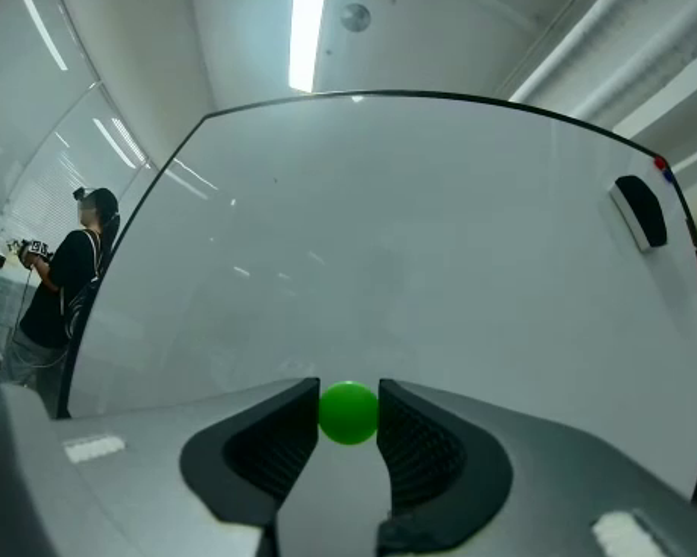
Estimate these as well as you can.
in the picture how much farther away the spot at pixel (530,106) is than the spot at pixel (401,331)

Approximately 75 mm.

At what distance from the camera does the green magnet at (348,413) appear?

Roughly 105 mm from the viewpoint.

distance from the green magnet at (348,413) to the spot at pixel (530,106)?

The distance is about 568 mm.

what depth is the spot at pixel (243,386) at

I'd say 242 mm.

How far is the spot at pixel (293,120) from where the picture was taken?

Close to 412 mm.

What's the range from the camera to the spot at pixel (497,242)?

Depth: 239 mm.

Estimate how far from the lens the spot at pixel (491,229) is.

Estimated at 246 mm.

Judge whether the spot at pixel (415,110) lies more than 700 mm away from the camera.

no

